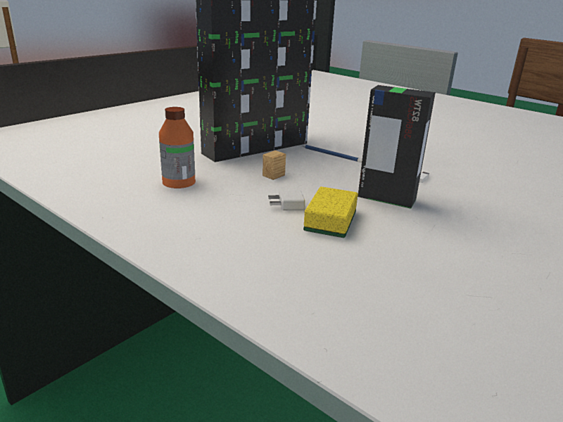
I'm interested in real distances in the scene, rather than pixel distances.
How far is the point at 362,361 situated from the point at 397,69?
1.817 meters

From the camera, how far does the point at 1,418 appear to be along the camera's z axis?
120.5 centimetres

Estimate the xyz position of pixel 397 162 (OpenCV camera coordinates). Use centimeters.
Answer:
(17.2, -7.3, 71.6)

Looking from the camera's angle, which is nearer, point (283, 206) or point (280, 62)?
point (283, 206)

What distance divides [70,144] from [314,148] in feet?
1.556

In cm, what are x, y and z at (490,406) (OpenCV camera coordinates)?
(17.3, 16.2, 40.0)

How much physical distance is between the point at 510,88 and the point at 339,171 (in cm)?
126.4

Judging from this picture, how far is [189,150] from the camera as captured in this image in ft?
2.473

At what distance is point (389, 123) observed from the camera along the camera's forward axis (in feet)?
2.293

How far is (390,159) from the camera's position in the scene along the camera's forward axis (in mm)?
719

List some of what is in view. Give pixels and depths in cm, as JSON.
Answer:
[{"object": "block", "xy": [274, 164], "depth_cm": 80.4}, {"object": "box", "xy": [395, 144], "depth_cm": 70.7}, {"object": "pen", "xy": [332, 153], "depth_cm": 93.4}, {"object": "charger", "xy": [288, 200], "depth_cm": 70.6}]

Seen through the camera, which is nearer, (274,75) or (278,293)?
(278,293)

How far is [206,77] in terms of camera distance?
828 mm

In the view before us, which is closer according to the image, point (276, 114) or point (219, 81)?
point (219, 81)

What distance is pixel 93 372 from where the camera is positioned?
1.354 meters

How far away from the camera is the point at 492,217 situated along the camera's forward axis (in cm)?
72.0

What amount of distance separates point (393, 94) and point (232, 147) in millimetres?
328

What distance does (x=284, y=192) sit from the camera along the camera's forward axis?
2.392 feet
